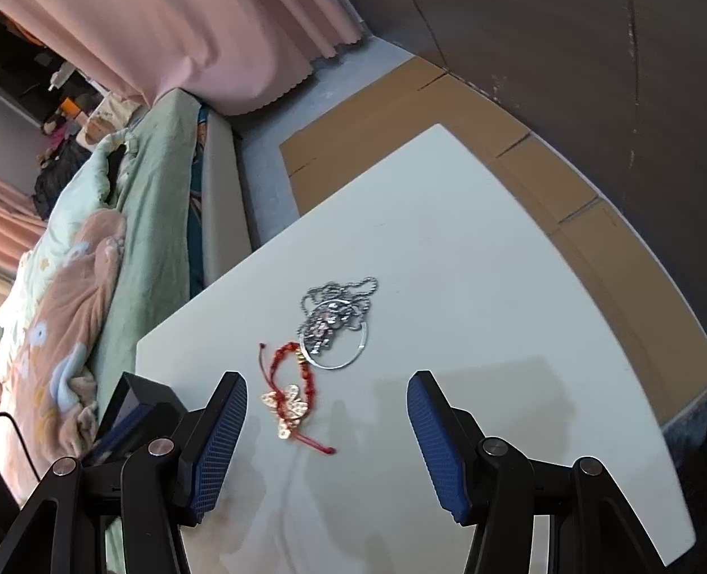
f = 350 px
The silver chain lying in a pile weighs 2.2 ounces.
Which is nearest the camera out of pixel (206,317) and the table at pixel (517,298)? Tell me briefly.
The table at pixel (517,298), it seems.

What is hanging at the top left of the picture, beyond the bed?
A pink curtain

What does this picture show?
A gripper is held over a white table with some jewelry on it, in a room with a bed, a pink curtain and cardboard on the floor.

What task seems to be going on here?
The gripper seems to be about to pick up or sort the jewelry.

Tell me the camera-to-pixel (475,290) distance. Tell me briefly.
Around 21.0 cm.

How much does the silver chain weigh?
The silver chain weighs 2.2 ounces.

